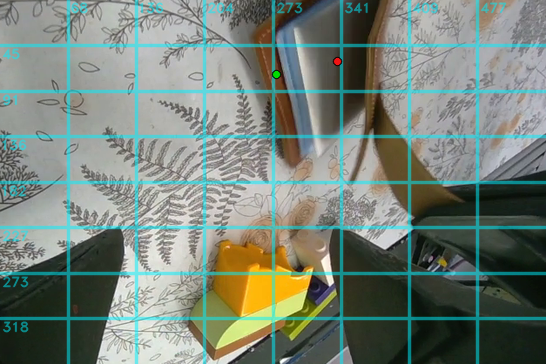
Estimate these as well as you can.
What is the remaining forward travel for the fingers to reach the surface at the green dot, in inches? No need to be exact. 4 inches
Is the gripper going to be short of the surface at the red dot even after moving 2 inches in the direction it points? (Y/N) Y
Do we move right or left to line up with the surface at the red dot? right
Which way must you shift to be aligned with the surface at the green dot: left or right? right
